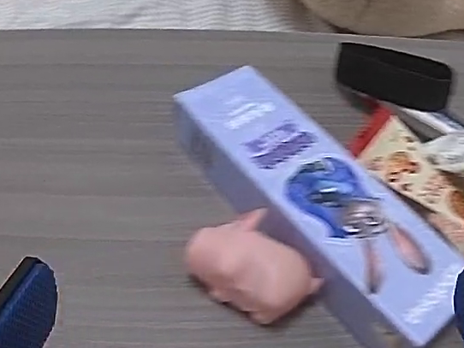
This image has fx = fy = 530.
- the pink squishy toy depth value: 18.4 cm
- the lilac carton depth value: 18.6 cm
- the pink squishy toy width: 4.2 cm
